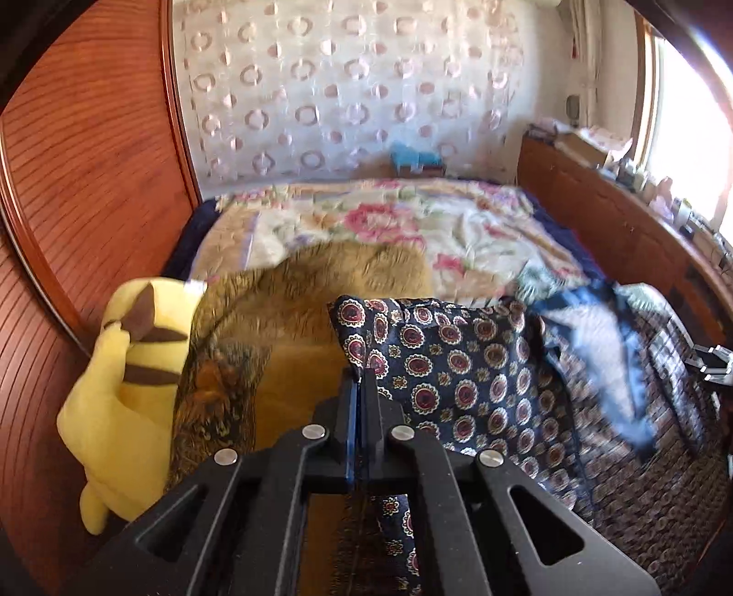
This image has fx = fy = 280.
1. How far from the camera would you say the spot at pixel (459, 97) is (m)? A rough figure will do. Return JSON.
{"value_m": 1.36}
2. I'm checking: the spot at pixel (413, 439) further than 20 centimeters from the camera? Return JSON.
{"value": false}
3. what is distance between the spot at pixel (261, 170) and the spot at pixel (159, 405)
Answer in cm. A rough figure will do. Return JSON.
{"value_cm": 174}
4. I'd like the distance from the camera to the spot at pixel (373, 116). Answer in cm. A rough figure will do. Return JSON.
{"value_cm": 146}
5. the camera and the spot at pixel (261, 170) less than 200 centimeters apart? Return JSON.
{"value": true}
